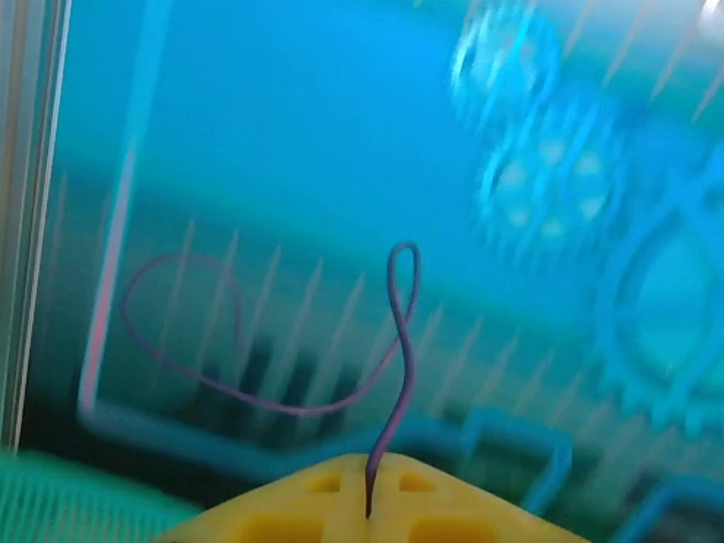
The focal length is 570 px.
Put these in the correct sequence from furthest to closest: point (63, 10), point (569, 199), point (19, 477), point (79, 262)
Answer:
1. point (19, 477)
2. point (79, 262)
3. point (569, 199)
4. point (63, 10)

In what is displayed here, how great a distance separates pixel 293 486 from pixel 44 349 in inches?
21.51

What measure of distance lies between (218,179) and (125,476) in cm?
35.8

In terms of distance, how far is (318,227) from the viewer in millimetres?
474

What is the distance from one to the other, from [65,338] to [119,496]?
0.161 metres

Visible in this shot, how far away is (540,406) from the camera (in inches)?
21.41

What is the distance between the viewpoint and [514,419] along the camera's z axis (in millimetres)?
552

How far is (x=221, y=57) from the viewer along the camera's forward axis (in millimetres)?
417

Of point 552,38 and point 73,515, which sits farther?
point 73,515

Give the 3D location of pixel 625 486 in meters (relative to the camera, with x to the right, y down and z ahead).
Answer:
(0.272, 0.222, 0.582)

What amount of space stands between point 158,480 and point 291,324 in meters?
0.252

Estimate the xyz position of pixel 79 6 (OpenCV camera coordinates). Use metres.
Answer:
(-0.201, -0.189, 0.403)

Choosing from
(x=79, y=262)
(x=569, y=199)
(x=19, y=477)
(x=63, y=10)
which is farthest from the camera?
(x=19, y=477)

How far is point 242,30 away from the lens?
1.340 feet

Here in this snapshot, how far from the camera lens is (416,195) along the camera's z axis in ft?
1.507

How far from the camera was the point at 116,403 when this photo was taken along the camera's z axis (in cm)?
56.2

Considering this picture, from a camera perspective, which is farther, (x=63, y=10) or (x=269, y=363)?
(x=269, y=363)

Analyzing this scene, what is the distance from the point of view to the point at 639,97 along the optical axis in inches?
16.52

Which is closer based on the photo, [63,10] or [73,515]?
[63,10]

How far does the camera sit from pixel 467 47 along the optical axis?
0.409m

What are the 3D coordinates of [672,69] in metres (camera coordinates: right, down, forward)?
(0.225, -0.146, 0.410)

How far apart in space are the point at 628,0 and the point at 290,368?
15.81 inches

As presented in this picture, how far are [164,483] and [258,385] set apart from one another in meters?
0.176
